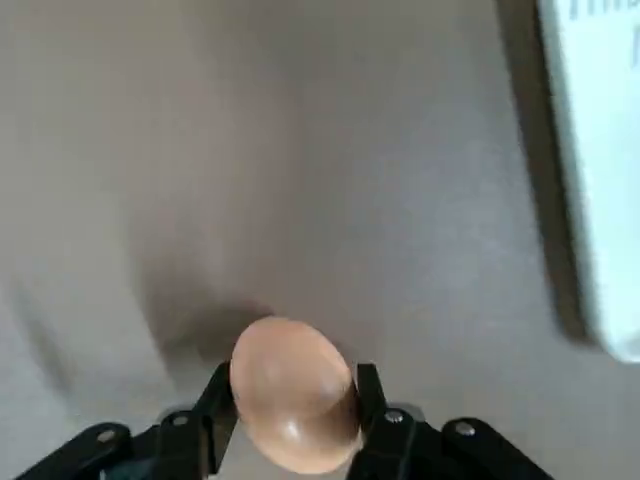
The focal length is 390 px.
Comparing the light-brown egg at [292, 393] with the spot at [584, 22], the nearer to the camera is the light-brown egg at [292, 393].
